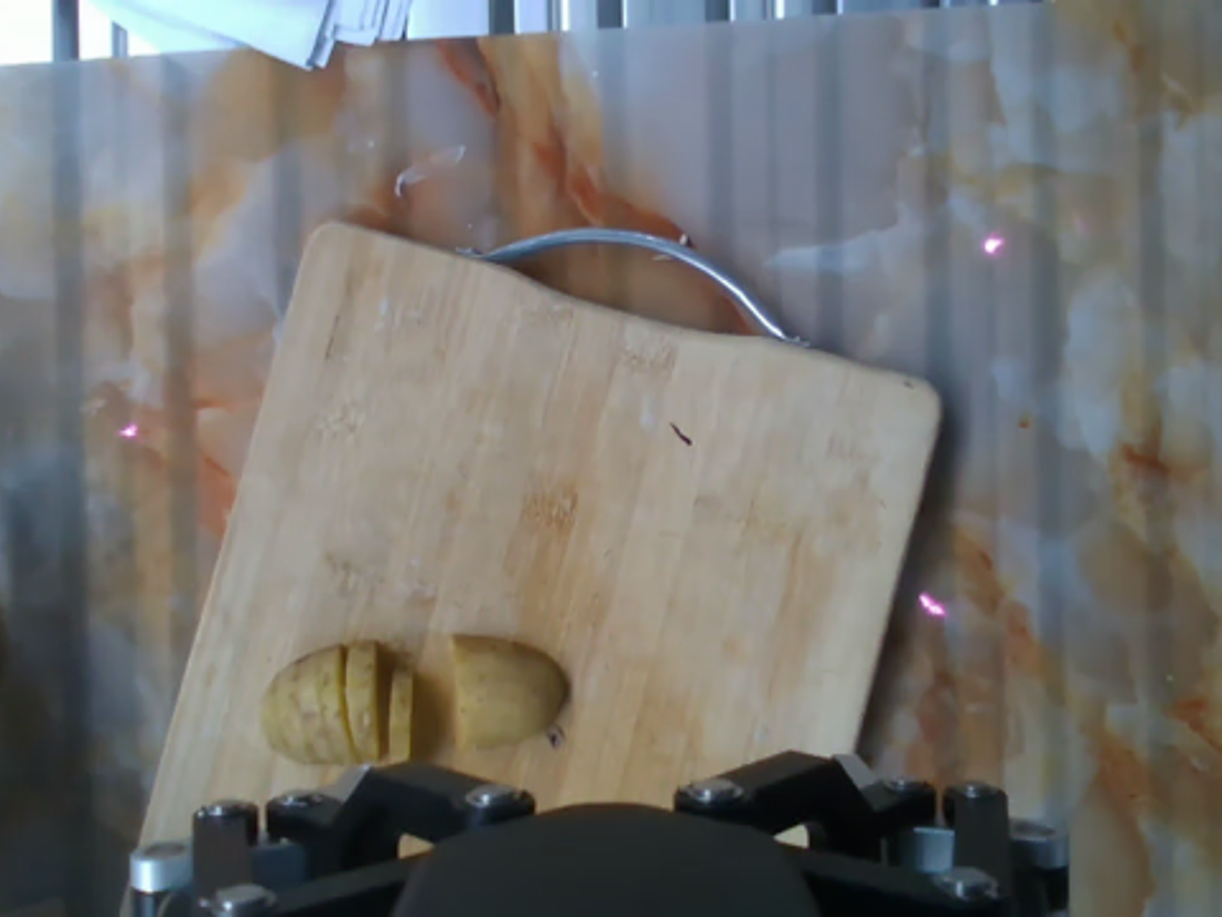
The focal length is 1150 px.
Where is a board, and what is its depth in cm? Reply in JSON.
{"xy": [563, 475], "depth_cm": 40.4}
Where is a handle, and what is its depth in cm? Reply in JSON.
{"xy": [576, 238], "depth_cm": 42.0}
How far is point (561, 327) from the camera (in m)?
0.405
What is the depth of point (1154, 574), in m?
0.426
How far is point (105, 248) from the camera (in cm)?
41.9
